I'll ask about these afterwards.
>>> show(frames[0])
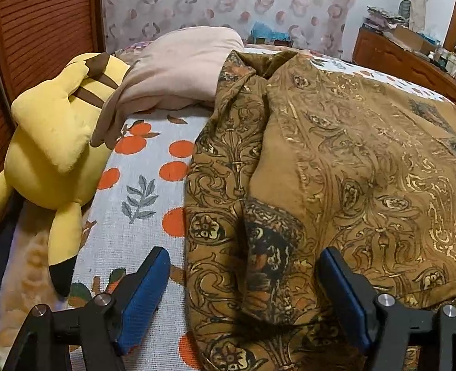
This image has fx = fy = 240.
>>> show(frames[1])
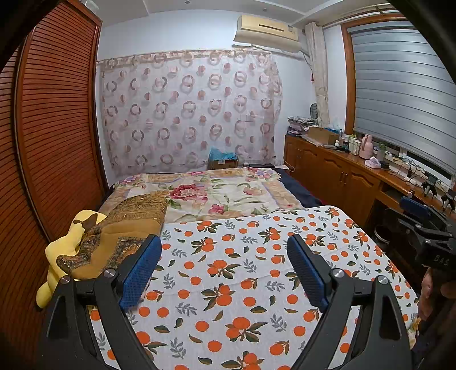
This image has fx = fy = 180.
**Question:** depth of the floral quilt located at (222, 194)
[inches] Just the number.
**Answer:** 45

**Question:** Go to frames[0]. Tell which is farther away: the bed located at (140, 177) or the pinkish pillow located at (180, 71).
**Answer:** pinkish pillow

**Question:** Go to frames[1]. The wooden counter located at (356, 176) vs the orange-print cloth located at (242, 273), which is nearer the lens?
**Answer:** orange-print cloth

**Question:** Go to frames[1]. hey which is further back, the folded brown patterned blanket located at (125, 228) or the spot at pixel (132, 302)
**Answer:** folded brown patterned blanket located at (125, 228)

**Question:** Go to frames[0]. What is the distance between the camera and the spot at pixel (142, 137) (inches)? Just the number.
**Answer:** 8

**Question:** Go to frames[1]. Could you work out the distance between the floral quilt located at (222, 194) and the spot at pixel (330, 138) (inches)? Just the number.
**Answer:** 53

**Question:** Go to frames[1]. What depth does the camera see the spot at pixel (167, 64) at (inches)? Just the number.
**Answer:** 61

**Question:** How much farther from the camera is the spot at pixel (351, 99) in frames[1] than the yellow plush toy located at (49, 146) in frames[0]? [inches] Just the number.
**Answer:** 42

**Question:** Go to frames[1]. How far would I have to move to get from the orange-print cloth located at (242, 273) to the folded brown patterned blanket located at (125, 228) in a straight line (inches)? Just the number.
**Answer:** 11

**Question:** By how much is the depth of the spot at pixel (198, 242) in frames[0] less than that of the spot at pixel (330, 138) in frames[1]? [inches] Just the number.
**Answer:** 56

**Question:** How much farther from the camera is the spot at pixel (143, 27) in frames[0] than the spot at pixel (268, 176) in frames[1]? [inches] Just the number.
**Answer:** 10

